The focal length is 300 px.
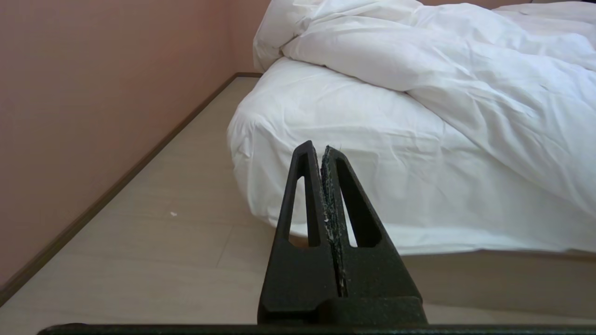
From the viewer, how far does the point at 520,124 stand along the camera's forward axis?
47.2 cm

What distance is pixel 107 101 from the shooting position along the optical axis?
3.921 feet

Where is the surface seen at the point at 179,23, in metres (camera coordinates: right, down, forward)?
(-0.676, -0.822, 1.681)

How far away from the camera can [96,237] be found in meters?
1.059

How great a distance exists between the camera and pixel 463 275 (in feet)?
2.451

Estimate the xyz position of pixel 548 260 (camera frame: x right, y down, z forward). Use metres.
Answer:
(0.563, 0.205, 0.677)

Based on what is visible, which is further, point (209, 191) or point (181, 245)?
point (209, 191)

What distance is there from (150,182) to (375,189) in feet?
3.610

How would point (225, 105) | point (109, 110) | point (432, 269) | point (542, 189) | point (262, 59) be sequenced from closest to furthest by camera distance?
point (542, 189) < point (432, 269) < point (262, 59) < point (109, 110) < point (225, 105)

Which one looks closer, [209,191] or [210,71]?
[209,191]

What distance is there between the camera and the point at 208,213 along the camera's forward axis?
3.777 ft

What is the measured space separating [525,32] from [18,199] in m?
1.408

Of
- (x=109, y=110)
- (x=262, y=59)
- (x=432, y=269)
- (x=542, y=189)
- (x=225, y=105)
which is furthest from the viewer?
(x=225, y=105)

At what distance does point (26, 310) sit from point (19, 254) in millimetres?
169

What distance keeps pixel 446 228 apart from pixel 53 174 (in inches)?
45.99

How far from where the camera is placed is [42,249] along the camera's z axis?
0.961 meters

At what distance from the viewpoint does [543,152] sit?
0.464 meters

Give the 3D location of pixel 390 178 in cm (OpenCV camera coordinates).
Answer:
(17.2, 1.7, 56.9)

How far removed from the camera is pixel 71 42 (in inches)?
40.03

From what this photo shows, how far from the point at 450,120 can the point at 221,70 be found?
6.948ft

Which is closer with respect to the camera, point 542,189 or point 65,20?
point 542,189

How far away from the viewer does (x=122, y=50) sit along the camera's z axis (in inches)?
49.41

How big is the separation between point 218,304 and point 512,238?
2.389 feet
